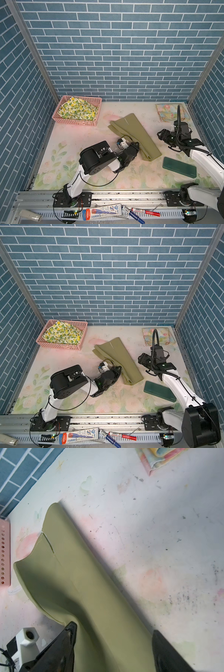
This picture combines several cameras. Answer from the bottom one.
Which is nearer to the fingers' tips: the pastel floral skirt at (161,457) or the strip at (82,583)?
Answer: strip
